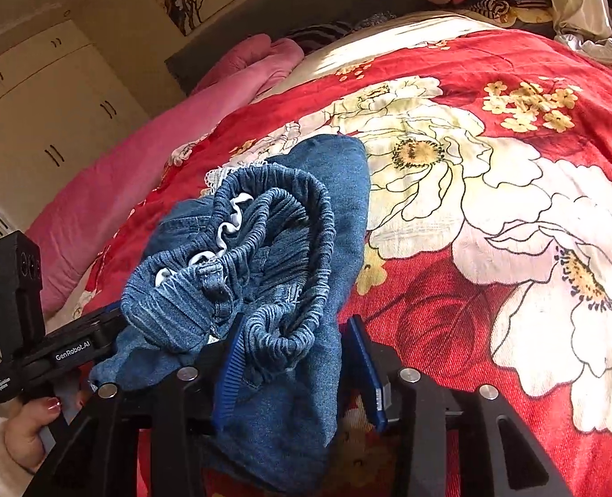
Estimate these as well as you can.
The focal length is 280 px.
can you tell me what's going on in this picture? a black gripper with blue-lined jaws is held over a folded denim garment lying on a red floral bedspread, with pink fabric and white cabinets behind it.
Give the depth of the spot at pixel [401, 470] relative to the camera. Answer in a sentence. In this image, the depth of the spot at pixel [401, 470] is roughly 1.7 inches.
How far is the point seen at [263, 240] from me, looking through this camera? Answer in a sentence. Seen from the camera, the point seen at [263, 240] lies at a depth of 5.0 inches.
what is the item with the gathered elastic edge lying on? a red floral bedspread
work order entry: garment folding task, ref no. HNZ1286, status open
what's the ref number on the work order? HNZ1286
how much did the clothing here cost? can't tell from the photo
